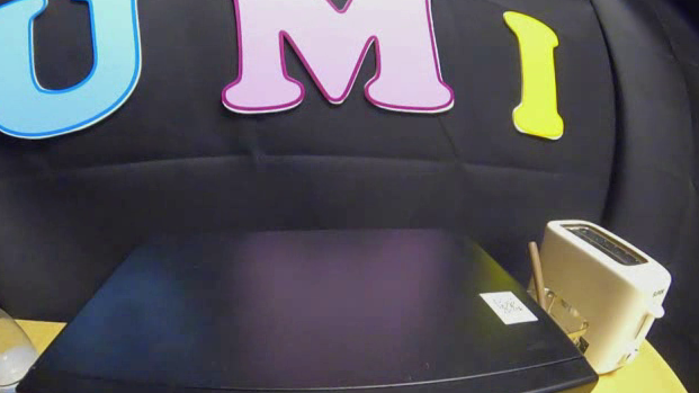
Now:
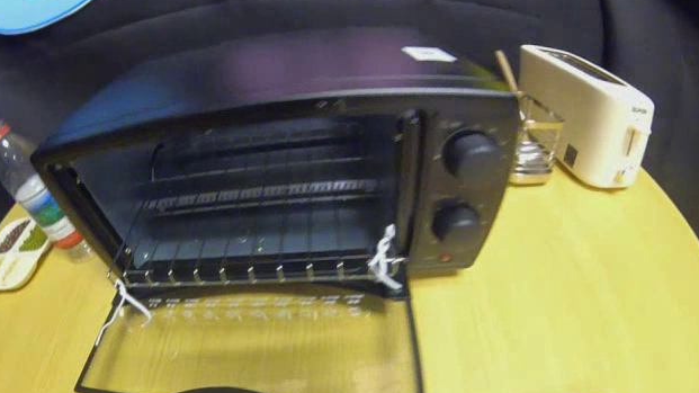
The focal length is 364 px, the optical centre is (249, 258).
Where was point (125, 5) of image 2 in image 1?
[140, 133]
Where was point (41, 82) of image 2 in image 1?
[29, 206]
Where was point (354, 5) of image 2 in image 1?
[385, 172]
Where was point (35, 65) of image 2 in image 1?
[26, 184]
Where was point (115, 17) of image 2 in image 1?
[125, 147]
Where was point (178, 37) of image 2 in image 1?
[189, 190]
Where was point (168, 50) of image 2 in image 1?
[175, 203]
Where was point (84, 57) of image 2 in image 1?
[81, 191]
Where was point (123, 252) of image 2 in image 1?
out of view
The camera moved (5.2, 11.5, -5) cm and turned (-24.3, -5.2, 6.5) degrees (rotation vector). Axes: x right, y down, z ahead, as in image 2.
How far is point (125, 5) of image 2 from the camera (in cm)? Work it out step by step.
In image 1: (140, 133)
Lens distortion: too large to triangulate
Depth ≈ 45.5 cm
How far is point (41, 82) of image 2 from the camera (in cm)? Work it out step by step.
In image 1: (29, 206)
Lens distortion: too large to triangulate
Depth ≈ 56.4 cm
